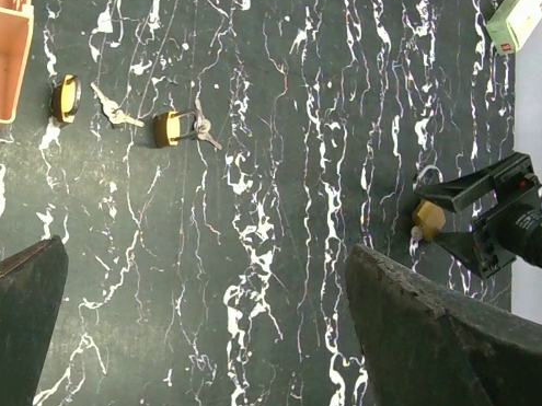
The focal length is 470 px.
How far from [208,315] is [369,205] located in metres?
0.251

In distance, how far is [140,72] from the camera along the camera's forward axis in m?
0.414

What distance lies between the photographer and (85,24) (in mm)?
383

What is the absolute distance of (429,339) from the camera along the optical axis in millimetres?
95

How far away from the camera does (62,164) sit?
373 millimetres

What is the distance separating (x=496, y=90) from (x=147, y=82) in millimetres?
588

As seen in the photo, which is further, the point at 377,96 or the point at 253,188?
the point at 377,96

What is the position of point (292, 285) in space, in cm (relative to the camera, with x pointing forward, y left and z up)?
(52.5, -2.2, -8.9)

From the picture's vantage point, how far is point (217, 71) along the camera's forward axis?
46.5 centimetres

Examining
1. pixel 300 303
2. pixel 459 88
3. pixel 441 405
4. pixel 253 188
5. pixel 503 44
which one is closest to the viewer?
pixel 441 405

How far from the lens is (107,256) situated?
0.397m

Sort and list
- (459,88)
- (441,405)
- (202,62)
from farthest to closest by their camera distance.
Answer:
(459,88)
(202,62)
(441,405)

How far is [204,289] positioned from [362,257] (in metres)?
0.342

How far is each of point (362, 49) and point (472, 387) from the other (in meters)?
0.564

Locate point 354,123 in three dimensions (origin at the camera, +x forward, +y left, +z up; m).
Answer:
(0.583, -0.098, 0.096)

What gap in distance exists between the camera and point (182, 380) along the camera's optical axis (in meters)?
0.443

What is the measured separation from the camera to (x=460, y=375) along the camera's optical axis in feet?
0.276

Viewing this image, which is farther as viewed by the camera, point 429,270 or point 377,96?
point 429,270

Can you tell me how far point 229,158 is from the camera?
0.474 m

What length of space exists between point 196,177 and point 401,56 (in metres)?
0.347

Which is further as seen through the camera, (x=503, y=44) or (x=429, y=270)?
(x=503, y=44)

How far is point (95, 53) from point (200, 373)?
312 millimetres

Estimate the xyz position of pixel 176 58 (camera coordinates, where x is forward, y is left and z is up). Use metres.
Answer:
(0.438, 0.090, 0.137)
